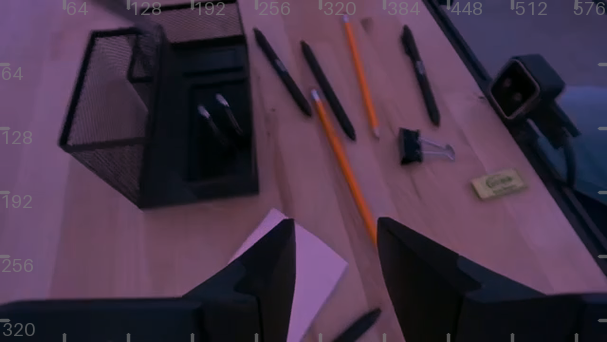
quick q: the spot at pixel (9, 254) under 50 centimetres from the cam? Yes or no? Yes
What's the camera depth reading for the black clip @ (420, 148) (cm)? 27.6
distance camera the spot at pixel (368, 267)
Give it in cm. 23.8
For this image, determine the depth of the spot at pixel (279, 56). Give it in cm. 34.9
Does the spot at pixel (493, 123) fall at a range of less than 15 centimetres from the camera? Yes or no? No
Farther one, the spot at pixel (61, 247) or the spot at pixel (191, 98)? spot at pixel (191, 98)
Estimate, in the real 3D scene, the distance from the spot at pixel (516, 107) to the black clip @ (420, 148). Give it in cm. 10.0
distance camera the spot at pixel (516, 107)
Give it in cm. 28.2
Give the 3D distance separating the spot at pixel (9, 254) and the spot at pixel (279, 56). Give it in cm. 30.5
